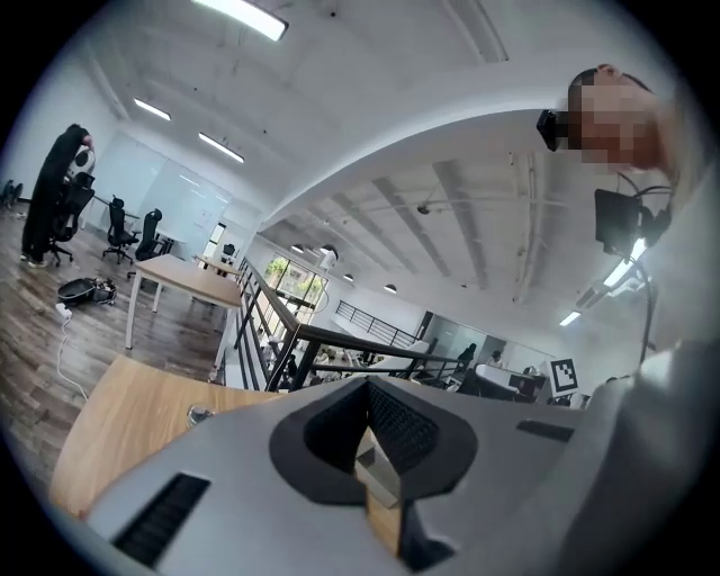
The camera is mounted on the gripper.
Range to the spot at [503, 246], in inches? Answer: About 113.1 inches from the camera.
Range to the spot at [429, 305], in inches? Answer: About 226.8 inches from the camera.
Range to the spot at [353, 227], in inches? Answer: About 202.2 inches from the camera.
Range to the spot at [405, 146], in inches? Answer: About 31.6 inches from the camera.
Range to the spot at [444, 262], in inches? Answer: About 192.6 inches from the camera.
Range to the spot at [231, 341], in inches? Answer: About 70.3 inches from the camera.
